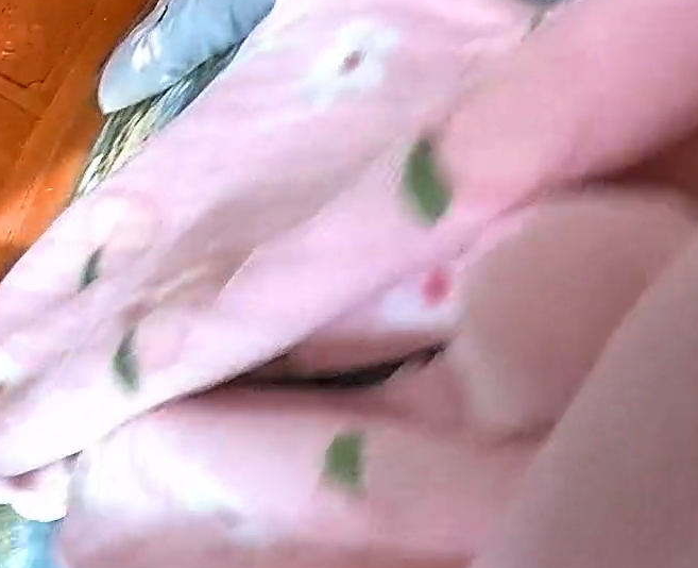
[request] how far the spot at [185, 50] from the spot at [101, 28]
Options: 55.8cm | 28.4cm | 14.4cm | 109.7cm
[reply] 55.8cm
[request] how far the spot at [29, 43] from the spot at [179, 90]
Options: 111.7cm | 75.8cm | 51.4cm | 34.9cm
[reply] 51.4cm
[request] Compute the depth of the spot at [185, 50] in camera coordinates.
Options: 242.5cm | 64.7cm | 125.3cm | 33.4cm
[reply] 64.7cm
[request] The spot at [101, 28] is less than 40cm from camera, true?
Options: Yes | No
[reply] No
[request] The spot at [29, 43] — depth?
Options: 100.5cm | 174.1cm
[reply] 100.5cm
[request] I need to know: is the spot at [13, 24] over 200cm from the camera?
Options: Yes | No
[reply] No
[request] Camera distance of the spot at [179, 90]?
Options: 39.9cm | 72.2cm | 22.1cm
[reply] 72.2cm
